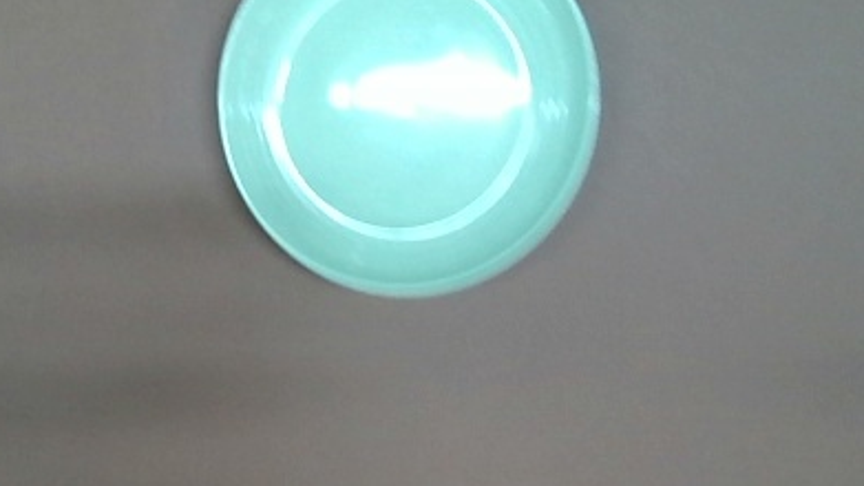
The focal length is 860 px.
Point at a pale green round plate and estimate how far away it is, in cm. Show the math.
Location: (409, 78)
Opposite edges: (219, 98), (597, 98)
Size in the image = 597 - 219 = 378 px
Actual size ≈ 19.8 cm
Depth = focal length × actual size / size in the image = 860 × 19.8 / 378 = 45.0 cm
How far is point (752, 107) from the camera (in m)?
0.47
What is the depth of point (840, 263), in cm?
48.9
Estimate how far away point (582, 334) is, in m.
0.50
